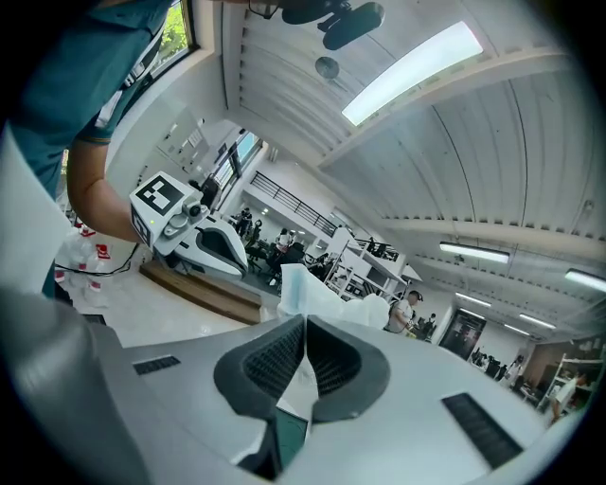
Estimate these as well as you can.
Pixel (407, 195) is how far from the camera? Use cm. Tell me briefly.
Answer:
Looking through the camera, pixel (407, 195) is about 216cm away.
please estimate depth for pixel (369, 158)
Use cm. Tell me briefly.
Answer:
Pixel (369, 158) sits 195cm from the camera.
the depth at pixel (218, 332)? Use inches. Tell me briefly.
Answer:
Pixel (218, 332) lies at roughly 55in from the camera.
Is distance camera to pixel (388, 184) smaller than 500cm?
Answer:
yes
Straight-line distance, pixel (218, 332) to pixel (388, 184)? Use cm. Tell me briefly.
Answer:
A string stretched from pixel (218, 332) to pixel (388, 184) would measure 336cm.
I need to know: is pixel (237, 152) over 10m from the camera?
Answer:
no
